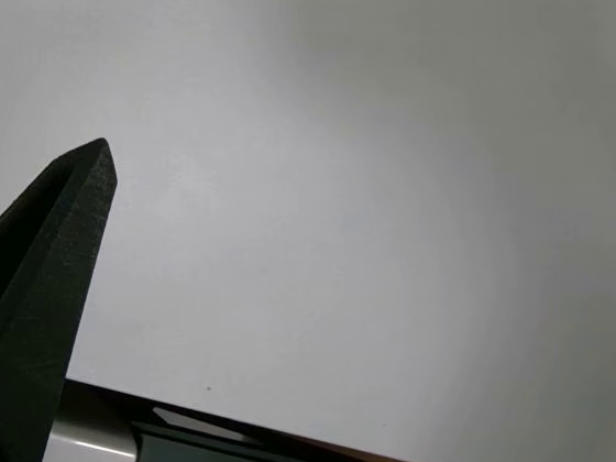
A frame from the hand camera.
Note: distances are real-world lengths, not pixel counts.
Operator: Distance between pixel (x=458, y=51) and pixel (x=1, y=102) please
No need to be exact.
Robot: 17cm.
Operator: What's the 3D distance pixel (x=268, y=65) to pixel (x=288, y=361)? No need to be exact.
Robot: 12cm.
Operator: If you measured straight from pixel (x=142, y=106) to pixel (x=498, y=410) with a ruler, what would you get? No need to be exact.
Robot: 19cm.
